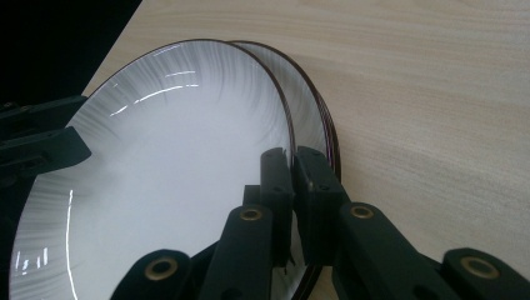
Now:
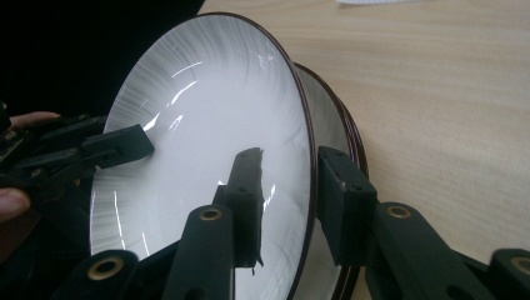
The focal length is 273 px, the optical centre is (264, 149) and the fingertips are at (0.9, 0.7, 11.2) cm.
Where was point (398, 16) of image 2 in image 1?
[355, 10]
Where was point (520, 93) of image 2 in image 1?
[455, 80]
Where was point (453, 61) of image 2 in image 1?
[403, 53]
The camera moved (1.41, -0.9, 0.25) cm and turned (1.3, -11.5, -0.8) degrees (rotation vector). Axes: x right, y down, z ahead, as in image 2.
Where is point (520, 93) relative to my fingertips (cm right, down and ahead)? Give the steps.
In image 1: (455, 80)
Lens distortion: small
With the camera's turn undone = (455, 80) rotated by (-1.3, 11.5, 0.8) degrees = (551, 78)
Shift in x = 551 - 520 = 31 px
Pixels from centre = 551 - 264 = 287 px
Depth = (focal length * move right - pixels from centre * move ahead) / shift = (273 * 1.41 - 287 * 0.25) / 31 = (384.93 - 71.75) / 31 = 313.18 / 31 = 10.1 cm
Right of the camera = (x - centre x) * depth / focal length = (520 - 264) * 10.1 / 273 = 9.5 cm
Down from the camera = (y - centre y) * depth / focal length = (93 - 149) * 10.1 / 273 = -2.1 cm
From the fingertips = (right, down, depth) - fingertips = (9.5, -2.1, 10.1) - (0.9, 0.7, 11.2) = (8.6, -2.8, -1.1) cm
If I closed now, would that point be between the fingertips? no
